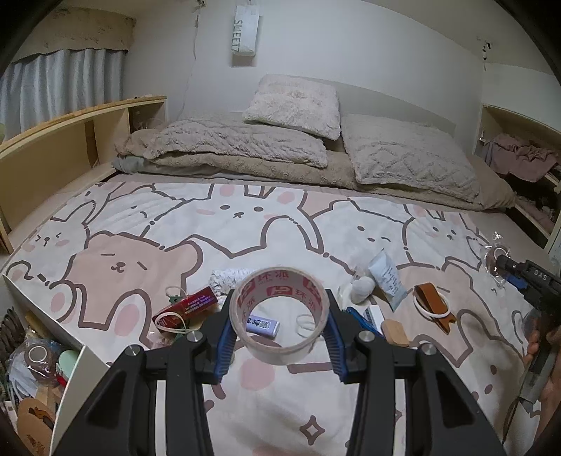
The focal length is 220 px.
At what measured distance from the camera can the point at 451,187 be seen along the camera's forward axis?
661 millimetres

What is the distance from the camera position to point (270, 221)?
1.592 feet

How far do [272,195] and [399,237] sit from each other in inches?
13.96

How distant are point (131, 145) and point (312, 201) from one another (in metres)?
0.738

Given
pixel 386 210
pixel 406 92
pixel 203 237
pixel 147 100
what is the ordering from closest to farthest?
1. pixel 203 237
2. pixel 386 210
3. pixel 147 100
4. pixel 406 92

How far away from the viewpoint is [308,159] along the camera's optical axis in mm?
685

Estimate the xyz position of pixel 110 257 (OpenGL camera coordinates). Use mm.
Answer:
(-345, -34, -344)

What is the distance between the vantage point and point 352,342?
0.072 metres

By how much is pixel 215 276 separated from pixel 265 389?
177mm

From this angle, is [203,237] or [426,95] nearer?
[203,237]

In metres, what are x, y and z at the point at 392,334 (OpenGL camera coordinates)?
(0.157, -0.127, -0.245)

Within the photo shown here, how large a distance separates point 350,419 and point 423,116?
1.361 meters

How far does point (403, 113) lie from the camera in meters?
0.875

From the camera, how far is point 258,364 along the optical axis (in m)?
0.232

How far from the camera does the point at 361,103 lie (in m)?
0.882

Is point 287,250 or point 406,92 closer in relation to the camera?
point 287,250

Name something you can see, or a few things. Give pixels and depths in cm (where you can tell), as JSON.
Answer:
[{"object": "wooden shelf", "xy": [70, 147]}, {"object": "folded beige blanket", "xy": [245, 165], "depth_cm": 67.9}, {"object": "red box", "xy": [188, 307], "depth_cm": 23.7}, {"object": "white sachet", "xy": [387, 277], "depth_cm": 31.9}, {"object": "bunny blanket", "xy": [245, 225], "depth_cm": 47.4}, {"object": "wooden block", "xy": [394, 332], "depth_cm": 25.0}]

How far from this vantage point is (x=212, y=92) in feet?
2.927
